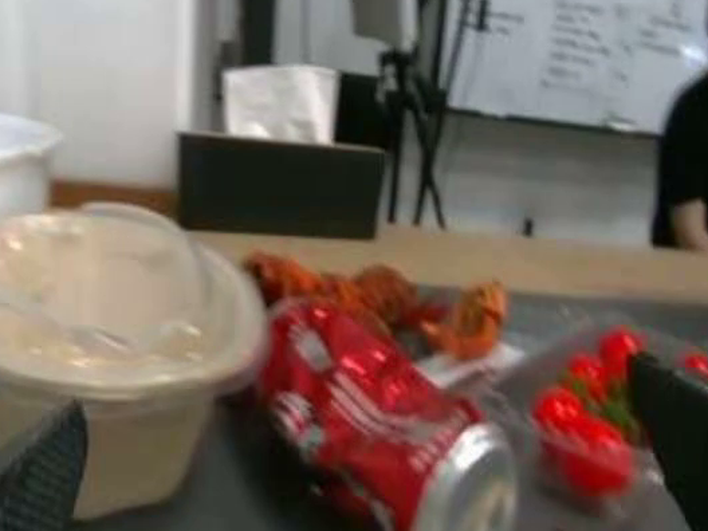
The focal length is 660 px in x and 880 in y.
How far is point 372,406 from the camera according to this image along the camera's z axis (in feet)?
0.911

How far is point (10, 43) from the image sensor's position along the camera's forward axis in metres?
0.733

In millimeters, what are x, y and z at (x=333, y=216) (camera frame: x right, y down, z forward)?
(-25, -40, 741)

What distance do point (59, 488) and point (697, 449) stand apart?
10.1 centimetres

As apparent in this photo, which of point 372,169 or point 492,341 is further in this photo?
point 372,169

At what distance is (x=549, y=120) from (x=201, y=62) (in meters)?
2.190

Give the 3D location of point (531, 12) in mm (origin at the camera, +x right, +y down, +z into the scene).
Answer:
(687, -736, 2686)

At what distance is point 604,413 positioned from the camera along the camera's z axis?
37.9 cm

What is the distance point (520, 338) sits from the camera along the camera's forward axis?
51.0 centimetres

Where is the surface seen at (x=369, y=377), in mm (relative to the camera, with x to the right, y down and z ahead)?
(6, 38, 290)

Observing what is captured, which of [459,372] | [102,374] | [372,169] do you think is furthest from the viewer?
[372,169]

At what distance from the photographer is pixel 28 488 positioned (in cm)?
9.0

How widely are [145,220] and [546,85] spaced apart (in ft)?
8.503

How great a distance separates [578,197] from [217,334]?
3.060 m

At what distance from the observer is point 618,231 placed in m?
3.173

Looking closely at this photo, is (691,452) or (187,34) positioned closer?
(691,452)

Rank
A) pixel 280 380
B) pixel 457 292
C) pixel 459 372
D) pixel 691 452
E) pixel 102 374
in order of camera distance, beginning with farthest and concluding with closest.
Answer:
1. pixel 457 292
2. pixel 459 372
3. pixel 280 380
4. pixel 102 374
5. pixel 691 452

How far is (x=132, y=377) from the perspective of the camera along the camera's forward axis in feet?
0.681

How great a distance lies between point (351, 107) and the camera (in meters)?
2.760

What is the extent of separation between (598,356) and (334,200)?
35.8cm

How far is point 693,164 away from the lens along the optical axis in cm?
210.9

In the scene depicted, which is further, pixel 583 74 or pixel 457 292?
pixel 583 74

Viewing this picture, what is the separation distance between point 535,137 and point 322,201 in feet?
8.048
